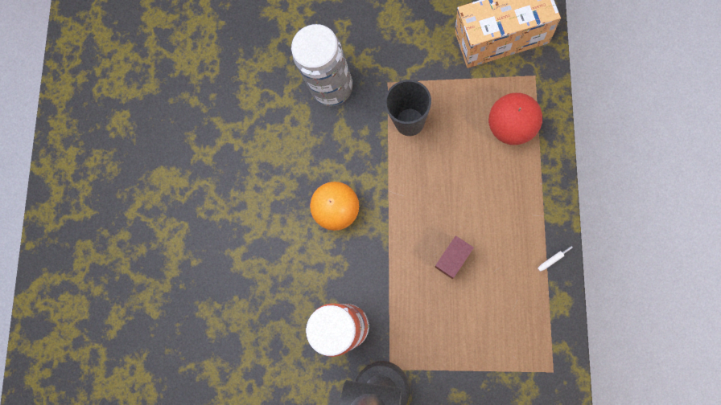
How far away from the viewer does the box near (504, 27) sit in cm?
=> It's roughly 80.3 centimetres from the lens.
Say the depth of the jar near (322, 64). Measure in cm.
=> 75.1 centimetres from the camera.
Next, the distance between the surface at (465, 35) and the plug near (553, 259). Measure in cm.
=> approx 35.9 centimetres
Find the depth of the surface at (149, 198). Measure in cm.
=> I'd estimate 90.5 centimetres.
